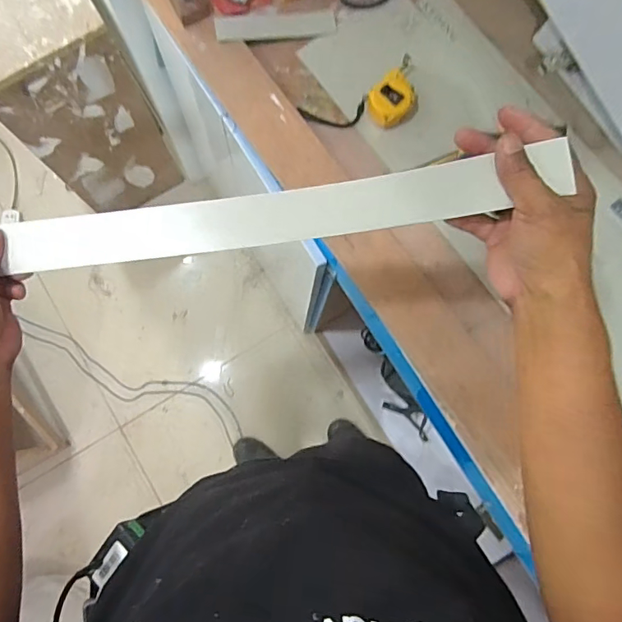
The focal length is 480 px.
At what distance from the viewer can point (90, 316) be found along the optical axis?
1450 millimetres

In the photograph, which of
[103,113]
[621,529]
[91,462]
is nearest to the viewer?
[621,529]

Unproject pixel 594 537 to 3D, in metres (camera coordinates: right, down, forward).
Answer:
(0.187, 0.152, 0.334)

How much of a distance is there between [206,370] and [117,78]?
821mm

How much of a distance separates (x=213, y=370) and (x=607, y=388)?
1205 millimetres

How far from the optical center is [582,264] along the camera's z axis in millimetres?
367

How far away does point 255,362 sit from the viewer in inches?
57.53

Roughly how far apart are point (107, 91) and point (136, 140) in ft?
0.644

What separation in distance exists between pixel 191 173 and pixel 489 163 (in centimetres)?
120.1

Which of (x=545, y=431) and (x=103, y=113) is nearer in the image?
(x=545, y=431)

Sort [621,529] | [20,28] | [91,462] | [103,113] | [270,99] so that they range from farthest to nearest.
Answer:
1. [91,462]
2. [103,113]
3. [20,28]
4. [270,99]
5. [621,529]

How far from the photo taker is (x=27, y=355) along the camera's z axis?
1384 mm

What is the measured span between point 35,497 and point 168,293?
71.8 centimetres

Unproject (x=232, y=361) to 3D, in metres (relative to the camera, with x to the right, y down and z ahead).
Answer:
(-0.250, 0.157, 1.456)

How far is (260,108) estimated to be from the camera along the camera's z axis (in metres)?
0.690

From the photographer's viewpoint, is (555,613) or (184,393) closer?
(555,613)

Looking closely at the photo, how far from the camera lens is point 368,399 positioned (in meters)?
1.362

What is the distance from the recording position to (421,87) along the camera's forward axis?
0.742 m

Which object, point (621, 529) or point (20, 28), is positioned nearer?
point (621, 529)

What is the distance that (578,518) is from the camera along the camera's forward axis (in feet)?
1.126

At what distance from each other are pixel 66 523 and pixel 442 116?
1410 mm

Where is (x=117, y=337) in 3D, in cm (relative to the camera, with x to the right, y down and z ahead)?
(-62.5, 8.5, 146.5)

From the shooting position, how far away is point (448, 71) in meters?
0.737
